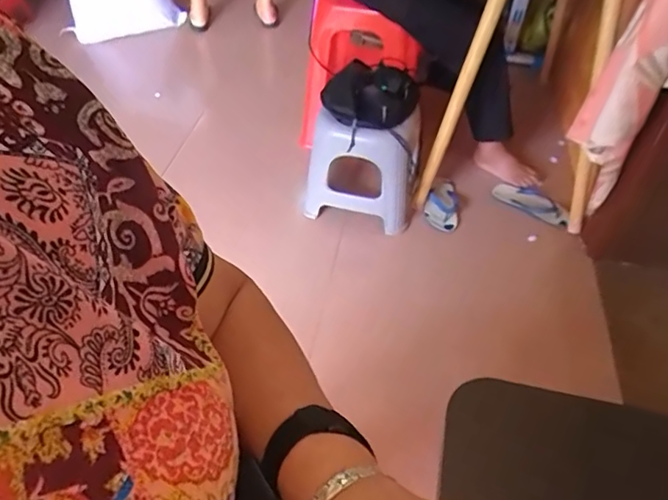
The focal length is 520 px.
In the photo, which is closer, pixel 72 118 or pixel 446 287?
pixel 72 118

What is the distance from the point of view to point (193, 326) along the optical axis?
11.56 inches

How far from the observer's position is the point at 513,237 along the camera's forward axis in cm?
156.9

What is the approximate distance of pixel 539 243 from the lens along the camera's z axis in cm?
152.9

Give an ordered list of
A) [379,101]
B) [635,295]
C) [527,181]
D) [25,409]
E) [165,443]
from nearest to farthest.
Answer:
[25,409] < [165,443] < [379,101] < [635,295] < [527,181]

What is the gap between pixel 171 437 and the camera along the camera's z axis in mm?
218

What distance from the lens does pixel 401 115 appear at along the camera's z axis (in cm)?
129.2

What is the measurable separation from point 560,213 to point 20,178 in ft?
5.237

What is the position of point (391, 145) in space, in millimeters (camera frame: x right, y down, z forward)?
(149, -271, 1333)

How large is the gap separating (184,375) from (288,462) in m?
0.069

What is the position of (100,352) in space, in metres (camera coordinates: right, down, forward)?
(-0.094, 0.041, 0.207)

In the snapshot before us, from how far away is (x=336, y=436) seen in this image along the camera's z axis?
10.44 inches

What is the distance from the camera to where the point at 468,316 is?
5.201ft

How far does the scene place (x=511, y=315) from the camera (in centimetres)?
150.5

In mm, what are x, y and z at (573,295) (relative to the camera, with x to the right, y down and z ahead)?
(676, 130, 1456)

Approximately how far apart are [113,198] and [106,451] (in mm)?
114

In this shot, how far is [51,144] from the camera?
0.217 meters

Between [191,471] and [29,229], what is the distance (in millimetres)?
119

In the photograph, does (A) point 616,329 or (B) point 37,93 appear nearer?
(B) point 37,93

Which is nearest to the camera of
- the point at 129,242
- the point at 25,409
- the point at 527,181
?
the point at 25,409

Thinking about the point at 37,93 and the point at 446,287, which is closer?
the point at 37,93

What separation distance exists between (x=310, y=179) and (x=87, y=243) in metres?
1.273

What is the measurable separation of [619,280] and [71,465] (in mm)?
1589
